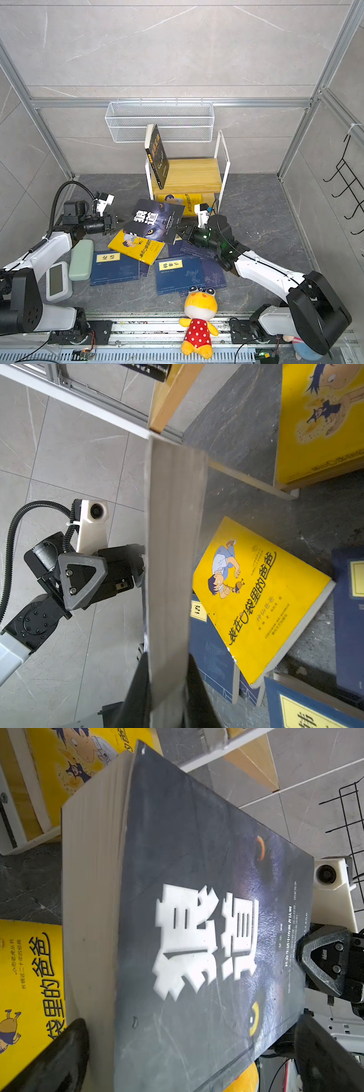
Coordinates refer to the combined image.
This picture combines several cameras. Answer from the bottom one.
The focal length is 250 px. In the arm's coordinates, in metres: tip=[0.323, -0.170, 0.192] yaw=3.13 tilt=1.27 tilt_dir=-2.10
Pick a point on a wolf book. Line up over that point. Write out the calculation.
Wolf book: at (196, 862)
Where the gripper would land: (165, 1036)
Error right in the picture ≈ -0.011 m (measured parallel to the ground, though from here the point appears right of the landing spot)
Error up in the picture ≈ 0.064 m
Picture right, in the arm's axes = (cos(yaw), sin(yaw)) = (cos(3.13), sin(3.13)) = (-1.000, 0.012)
Picture up, in the arm's axes = (-sin(yaw), cos(yaw)) = (-0.012, -1.000)
Move = error right × picture right + error up × picture up = -0.011 × (-1.000, 0.012) + 0.064 × (-0.012, -1.000) = (0.010, -0.064) m
Goal = tip + move = (0.323, -0.170) + (0.010, -0.064) = (0.333, -0.234) m
Distance to move = √(0.010² + (-0.064)²) = 0.065 m
Already lined up (within 0.02 m)? 0.065 ≥ 0.02, so no
